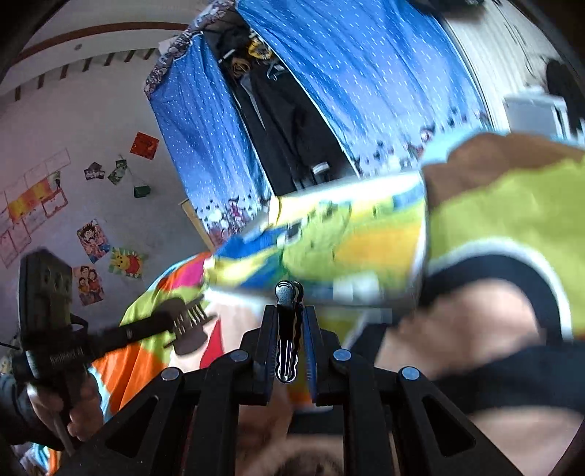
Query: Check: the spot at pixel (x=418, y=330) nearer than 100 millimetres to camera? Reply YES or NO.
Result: NO
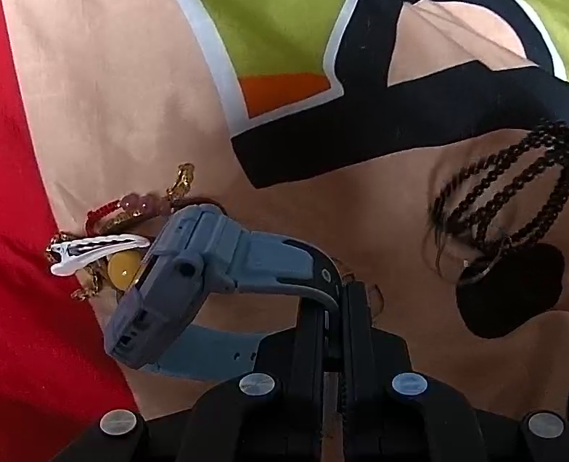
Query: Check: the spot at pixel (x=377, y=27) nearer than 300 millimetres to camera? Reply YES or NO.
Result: YES
